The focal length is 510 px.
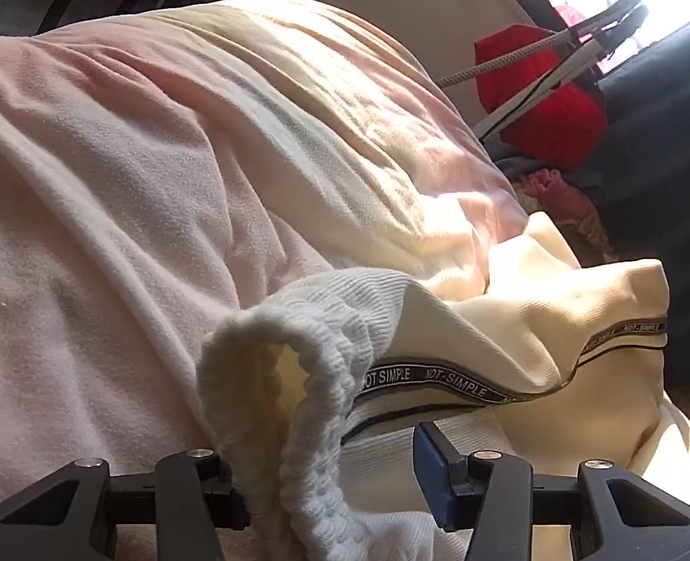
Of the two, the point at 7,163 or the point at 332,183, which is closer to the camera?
the point at 7,163

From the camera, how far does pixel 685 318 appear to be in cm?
165.7

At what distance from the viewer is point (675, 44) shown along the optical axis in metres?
1.222

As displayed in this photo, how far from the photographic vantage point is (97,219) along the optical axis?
15.2 cm

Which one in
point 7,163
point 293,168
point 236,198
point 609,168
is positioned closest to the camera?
point 7,163

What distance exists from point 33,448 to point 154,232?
0.092 meters

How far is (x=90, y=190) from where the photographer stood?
16.2 cm

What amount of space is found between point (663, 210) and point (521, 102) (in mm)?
881

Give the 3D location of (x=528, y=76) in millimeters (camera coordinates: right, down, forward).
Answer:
(450, -510, 1130)

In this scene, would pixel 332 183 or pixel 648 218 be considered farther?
pixel 648 218

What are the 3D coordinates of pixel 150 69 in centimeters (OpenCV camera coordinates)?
(-9.3, -10.2, 21.7)

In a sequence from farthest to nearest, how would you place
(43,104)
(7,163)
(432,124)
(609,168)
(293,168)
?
1. (609,168)
2. (432,124)
3. (293,168)
4. (43,104)
5. (7,163)

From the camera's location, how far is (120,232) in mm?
160

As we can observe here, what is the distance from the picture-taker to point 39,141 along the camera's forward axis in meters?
0.152

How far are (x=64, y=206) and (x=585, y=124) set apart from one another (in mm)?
1332

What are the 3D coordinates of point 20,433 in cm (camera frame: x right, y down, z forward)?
(-8.2, 3.7, 10.4)

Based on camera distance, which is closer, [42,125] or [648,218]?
[42,125]

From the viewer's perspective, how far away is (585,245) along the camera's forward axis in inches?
47.28

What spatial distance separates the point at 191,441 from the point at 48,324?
55mm

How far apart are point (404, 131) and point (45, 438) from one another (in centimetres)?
35.2

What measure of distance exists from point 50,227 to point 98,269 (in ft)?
0.070

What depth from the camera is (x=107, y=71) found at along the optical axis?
0.622ft

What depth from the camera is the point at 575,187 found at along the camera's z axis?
145.5cm
